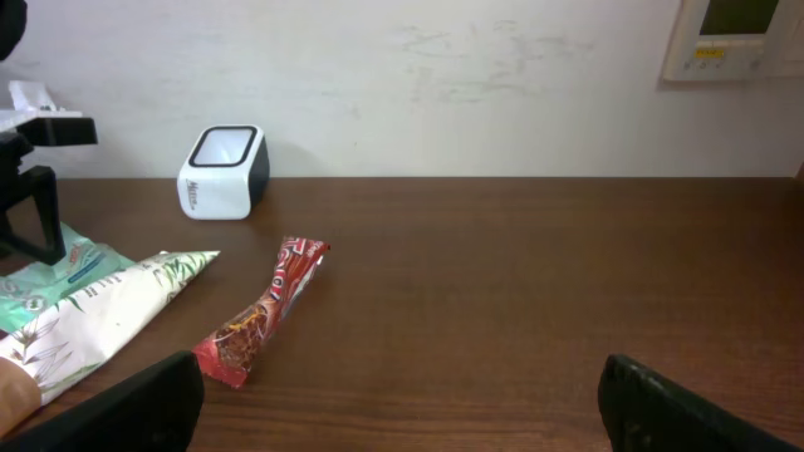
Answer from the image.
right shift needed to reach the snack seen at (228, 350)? no
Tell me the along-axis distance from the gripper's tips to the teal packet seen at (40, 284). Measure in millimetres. The teal packet seen at (40, 284): 230 mm.
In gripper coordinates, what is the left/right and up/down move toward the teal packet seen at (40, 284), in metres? It's 0.319 m to the left and 0.126 m down.
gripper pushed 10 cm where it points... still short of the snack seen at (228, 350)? yes
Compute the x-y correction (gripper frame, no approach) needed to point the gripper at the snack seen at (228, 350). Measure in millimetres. To center the snack seen at (228, 350) on the tool axis, the gripper moves 129 mm to the left and 142 mm down.
